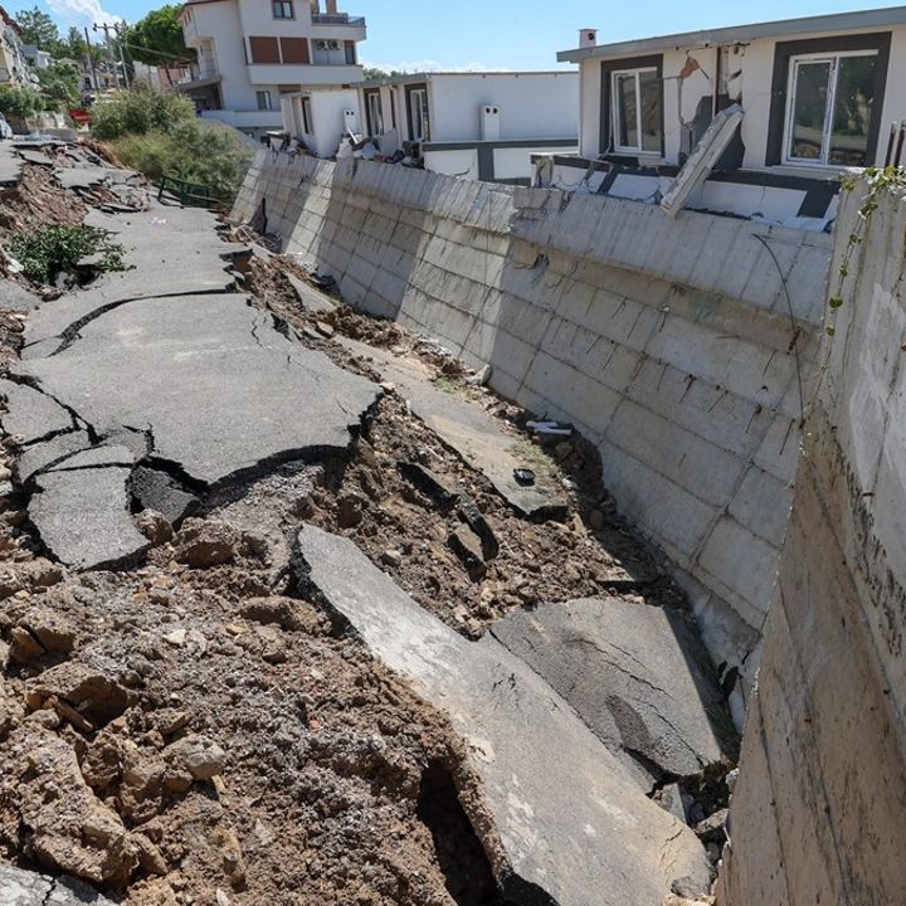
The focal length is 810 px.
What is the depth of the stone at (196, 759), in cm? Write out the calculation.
Endpoints: (174, 742), (221, 773)
Actual size ≈ 25.9 cm
Apparent size = √((221 − 174)² + (773 − 742)²) = 56 px
Distance from the camera = focal length × actual size / apparent size = 810 × 25.9 / 56 = 374.6 cm
